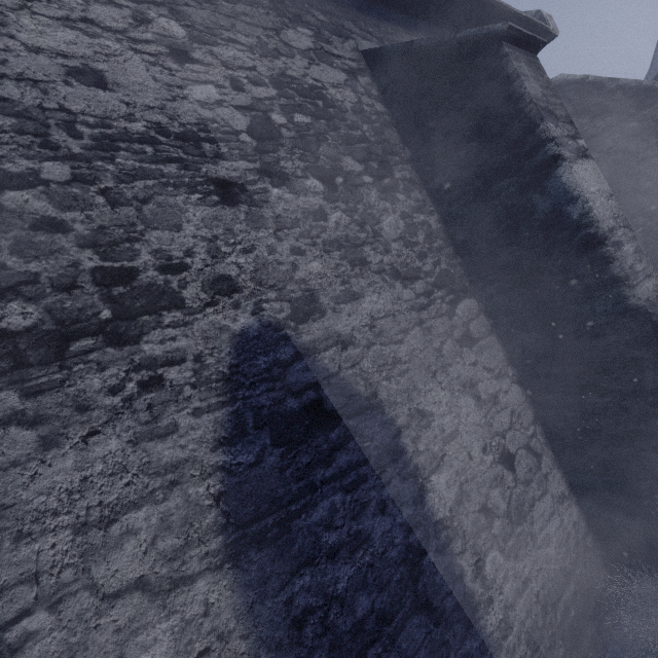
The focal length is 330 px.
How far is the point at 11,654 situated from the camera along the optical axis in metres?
1.20

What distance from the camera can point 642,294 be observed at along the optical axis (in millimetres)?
2348

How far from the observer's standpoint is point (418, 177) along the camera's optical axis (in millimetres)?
3389

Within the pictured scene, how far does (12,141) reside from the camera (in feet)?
5.60

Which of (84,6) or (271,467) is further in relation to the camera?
(84,6)

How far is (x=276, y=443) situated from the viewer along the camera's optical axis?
6.16 feet

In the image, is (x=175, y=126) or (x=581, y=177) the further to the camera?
(x=581, y=177)

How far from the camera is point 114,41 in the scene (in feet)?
7.13

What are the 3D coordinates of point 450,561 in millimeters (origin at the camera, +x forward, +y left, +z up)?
(2188, -810, -1548)

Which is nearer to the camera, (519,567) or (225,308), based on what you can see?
(225,308)

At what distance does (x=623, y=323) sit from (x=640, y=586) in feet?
7.10

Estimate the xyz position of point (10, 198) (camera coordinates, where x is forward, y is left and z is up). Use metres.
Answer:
(1.62, 1.57, 0.64)

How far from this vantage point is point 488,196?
116 inches

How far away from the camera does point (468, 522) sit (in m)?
2.35

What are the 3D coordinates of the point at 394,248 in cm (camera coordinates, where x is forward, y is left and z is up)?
(287, -57, 70)

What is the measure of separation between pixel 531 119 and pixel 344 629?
364cm

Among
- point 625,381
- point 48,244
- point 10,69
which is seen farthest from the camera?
point 625,381

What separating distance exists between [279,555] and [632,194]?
7.43m

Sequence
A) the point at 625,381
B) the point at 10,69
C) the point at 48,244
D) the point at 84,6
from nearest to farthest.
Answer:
the point at 48,244 → the point at 10,69 → the point at 84,6 → the point at 625,381

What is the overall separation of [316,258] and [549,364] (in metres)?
2.28

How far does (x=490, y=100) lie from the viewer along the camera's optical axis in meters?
2.74

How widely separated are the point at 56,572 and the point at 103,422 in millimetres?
581

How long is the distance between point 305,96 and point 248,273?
75.7 inches
